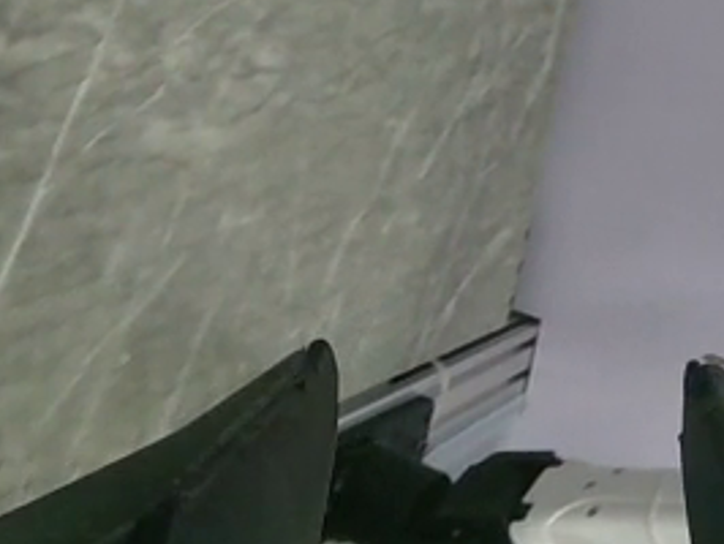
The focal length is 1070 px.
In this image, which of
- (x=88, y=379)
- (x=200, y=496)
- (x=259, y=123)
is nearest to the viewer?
(x=200, y=496)

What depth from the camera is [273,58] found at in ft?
1.662

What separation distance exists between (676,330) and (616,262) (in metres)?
0.075

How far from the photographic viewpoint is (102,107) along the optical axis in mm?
433

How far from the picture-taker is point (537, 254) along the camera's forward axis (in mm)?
903

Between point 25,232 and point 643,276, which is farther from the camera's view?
point 643,276

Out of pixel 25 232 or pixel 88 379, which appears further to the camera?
pixel 88 379

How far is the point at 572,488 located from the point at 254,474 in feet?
1.613

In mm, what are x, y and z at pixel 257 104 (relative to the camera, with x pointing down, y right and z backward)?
(-78, -47, -508)

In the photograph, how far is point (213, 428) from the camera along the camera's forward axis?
0.116m

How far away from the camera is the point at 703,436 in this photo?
0.411 ft

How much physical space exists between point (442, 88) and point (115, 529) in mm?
580

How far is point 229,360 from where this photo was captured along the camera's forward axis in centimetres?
55.7

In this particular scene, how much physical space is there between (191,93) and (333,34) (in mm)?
100

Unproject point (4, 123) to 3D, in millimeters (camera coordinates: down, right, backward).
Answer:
(-52, -123, -397)

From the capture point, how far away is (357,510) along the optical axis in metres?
0.652

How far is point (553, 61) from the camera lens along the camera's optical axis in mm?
776

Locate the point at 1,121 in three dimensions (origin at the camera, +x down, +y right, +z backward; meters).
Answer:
(-0.053, -0.123, -0.396)

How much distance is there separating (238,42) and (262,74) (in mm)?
25

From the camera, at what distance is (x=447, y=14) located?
24.77 inches

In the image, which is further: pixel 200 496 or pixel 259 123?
pixel 259 123

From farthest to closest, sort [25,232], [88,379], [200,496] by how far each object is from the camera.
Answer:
1. [88,379]
2. [25,232]
3. [200,496]
